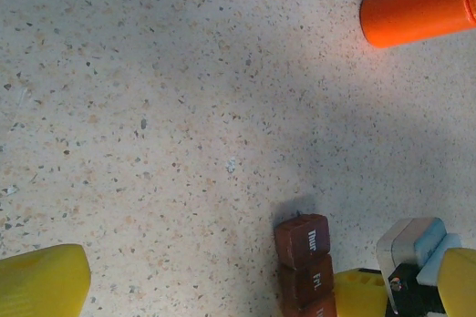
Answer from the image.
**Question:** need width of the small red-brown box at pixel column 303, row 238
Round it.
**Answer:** ~4 centimeters

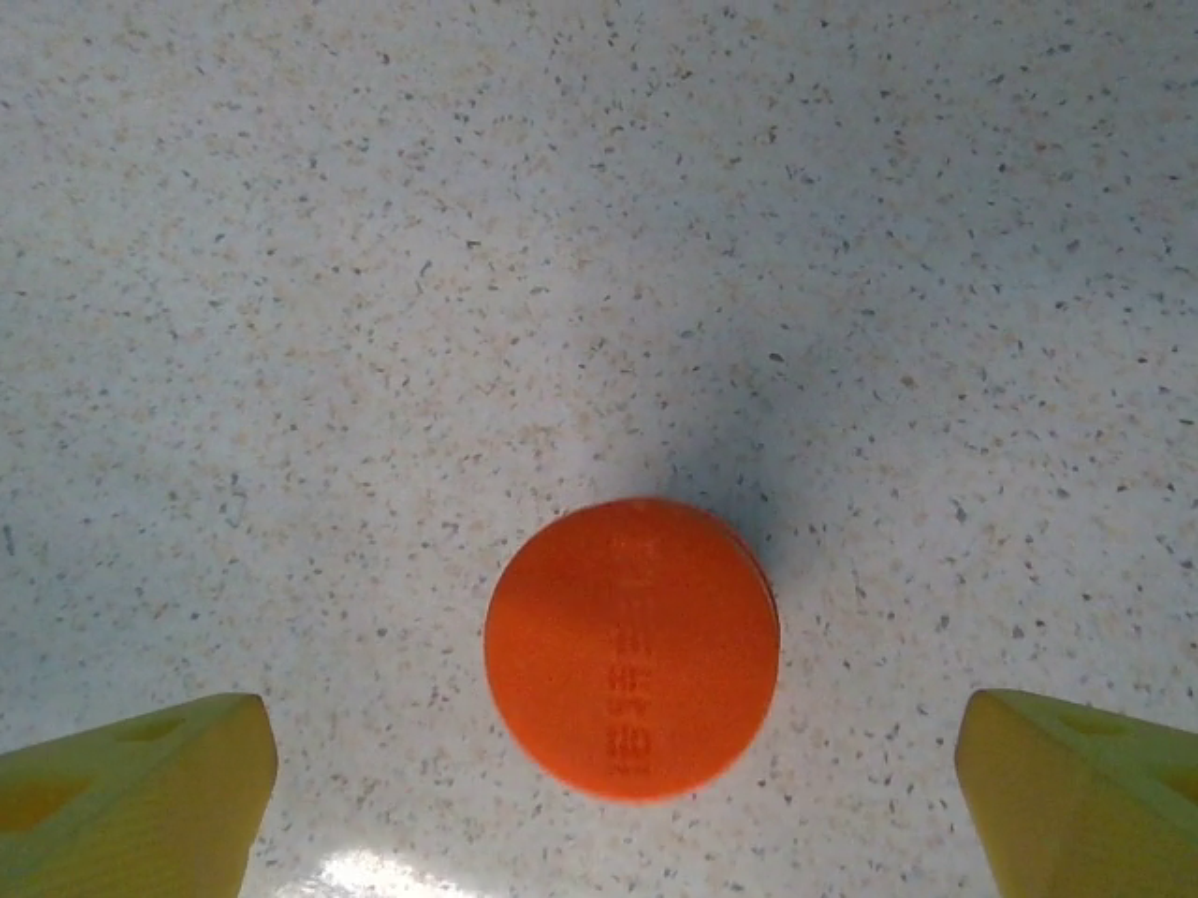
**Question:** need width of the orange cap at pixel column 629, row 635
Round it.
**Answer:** ~5 centimeters

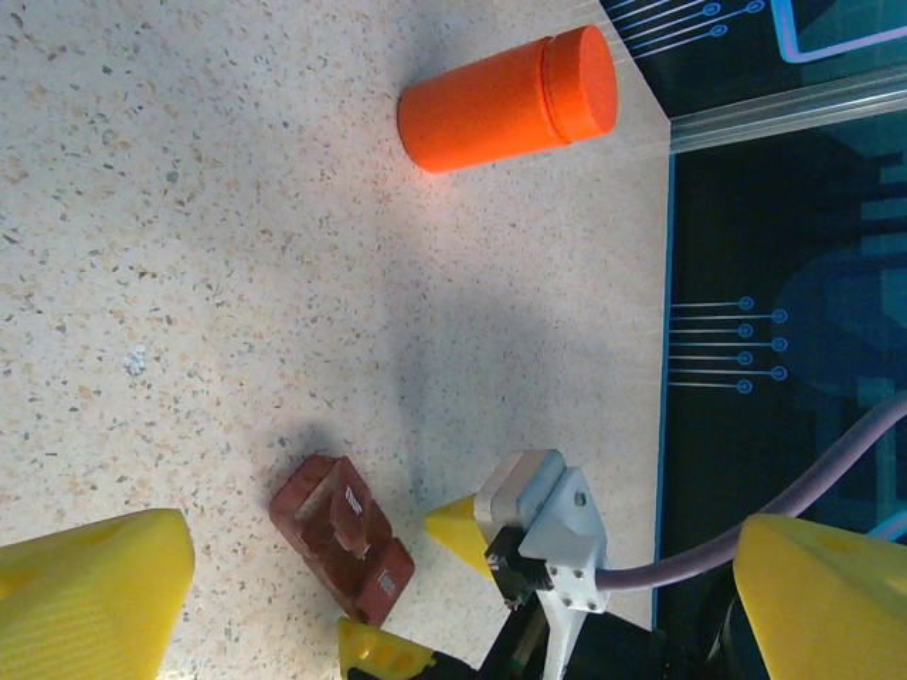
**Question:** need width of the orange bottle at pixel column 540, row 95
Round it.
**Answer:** ~5 centimeters

